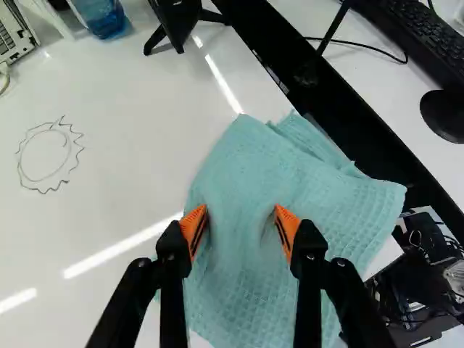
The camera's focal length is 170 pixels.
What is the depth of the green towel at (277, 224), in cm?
19.4
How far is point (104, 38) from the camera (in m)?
0.290
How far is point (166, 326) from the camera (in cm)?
8.2
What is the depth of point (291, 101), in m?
0.282
